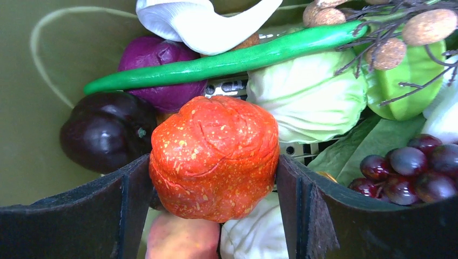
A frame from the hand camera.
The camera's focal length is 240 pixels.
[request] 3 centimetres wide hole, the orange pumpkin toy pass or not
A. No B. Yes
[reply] A
